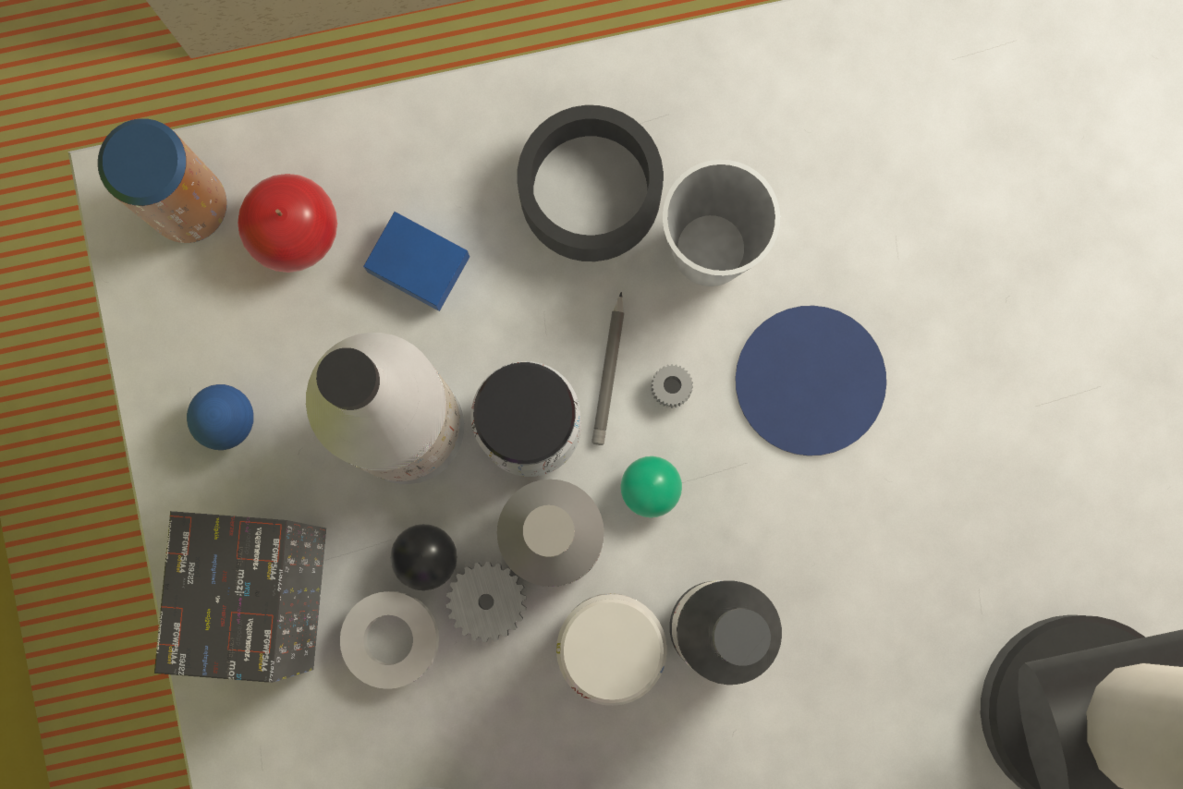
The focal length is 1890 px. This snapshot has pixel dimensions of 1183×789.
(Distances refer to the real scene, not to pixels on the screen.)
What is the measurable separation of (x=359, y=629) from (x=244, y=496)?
0.389 feet

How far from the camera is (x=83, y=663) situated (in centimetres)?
189.1

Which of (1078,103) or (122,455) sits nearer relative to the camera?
(1078,103)

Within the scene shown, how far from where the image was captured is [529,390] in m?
1.15

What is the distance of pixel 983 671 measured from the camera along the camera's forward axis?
4.033ft

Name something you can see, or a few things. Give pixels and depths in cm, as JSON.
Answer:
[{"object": "bottle", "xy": [725, 631], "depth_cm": 100.3}]

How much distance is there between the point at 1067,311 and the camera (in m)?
1.25

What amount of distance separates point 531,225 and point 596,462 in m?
0.16

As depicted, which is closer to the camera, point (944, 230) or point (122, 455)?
point (944, 230)

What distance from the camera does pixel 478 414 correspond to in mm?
1146

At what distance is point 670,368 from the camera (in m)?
1.23

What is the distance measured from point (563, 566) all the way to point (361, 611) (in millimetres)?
162

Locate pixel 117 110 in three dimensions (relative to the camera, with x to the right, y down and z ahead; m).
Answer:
(-0.487, -0.292, 1.947)

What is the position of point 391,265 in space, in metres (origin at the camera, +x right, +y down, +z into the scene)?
(-0.130, -0.084, 1.231)

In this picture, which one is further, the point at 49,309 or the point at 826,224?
the point at 49,309

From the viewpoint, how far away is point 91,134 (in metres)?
1.95

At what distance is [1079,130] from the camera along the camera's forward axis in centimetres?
126.4

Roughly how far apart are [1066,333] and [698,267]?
0.897 ft
